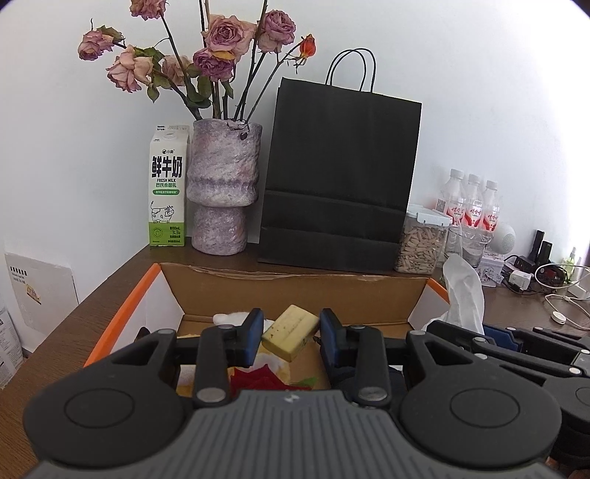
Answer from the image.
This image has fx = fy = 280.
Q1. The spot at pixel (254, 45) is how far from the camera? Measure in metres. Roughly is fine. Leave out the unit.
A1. 0.33

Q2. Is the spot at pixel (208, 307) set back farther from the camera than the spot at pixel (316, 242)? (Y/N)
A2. N

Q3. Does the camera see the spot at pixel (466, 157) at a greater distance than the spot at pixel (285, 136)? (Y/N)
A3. Y

